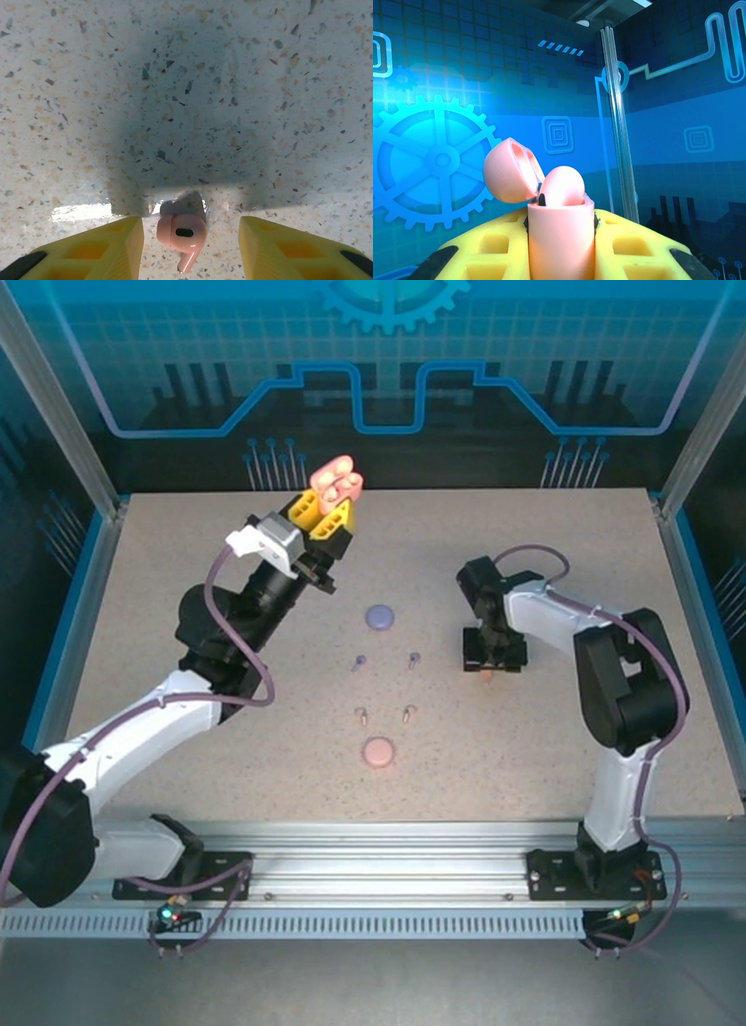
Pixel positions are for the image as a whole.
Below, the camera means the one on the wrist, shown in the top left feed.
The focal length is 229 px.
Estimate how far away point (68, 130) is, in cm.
8.8
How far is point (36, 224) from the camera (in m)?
0.101
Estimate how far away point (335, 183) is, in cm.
9.8
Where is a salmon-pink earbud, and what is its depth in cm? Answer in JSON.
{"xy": [182, 232], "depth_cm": 8.9}
